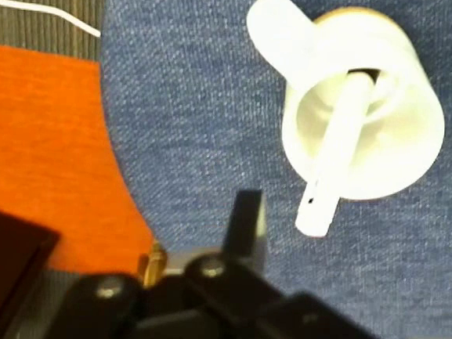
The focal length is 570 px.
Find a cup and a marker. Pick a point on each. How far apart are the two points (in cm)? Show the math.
Cup: pixel (368, 45), depth ≈ 31.7 cm
Marker: pixel (337, 149), depth ≈ 32.4 cm
Offset in the image plane ≈ 6.0 cm
Depth offset = 32.4 - 31.7 = 0.7 cm
Total distance = √(offset in the image plane² + depth offset²) = √(6.0² + 0.7²) = 6.0 cm
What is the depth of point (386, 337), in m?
0.57
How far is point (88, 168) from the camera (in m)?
1.32
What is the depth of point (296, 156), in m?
0.33
